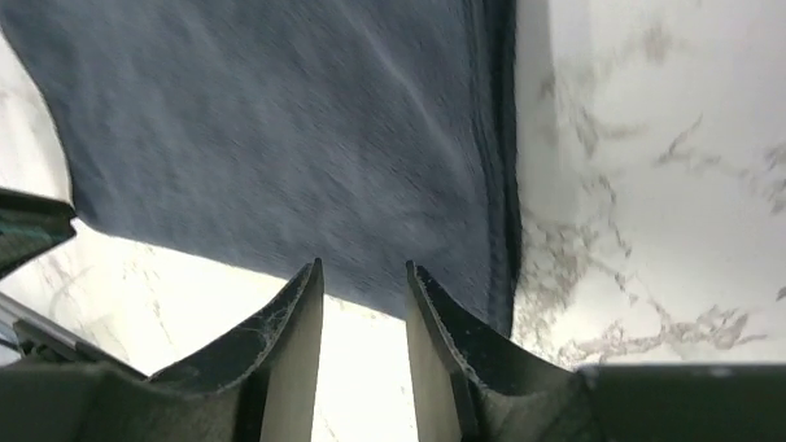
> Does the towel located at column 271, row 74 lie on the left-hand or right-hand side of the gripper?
left
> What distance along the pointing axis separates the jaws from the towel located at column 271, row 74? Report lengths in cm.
9.1 centimetres
